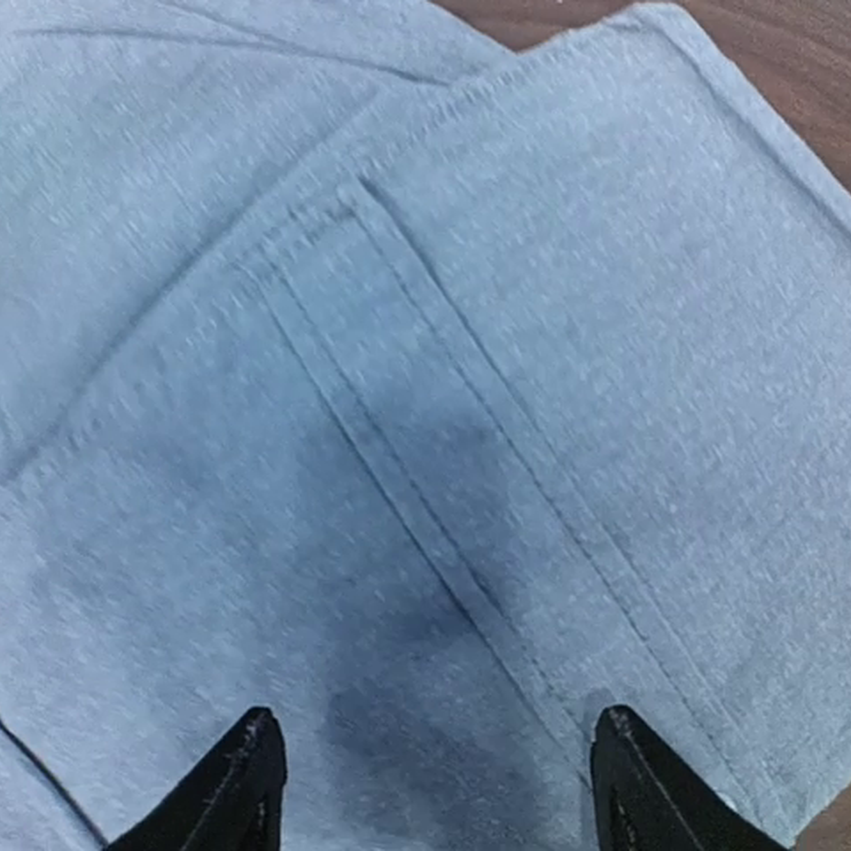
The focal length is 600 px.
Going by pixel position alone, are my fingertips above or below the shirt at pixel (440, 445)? In the photo, the fingertips are below the shirt at pixel (440, 445).
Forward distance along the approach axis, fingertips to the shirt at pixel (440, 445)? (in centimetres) Something like 4.9 centimeters.
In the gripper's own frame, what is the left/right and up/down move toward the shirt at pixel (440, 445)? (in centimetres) Move 0.1 centimeters to the right and 3.3 centimeters up to align with the shirt at pixel (440, 445).
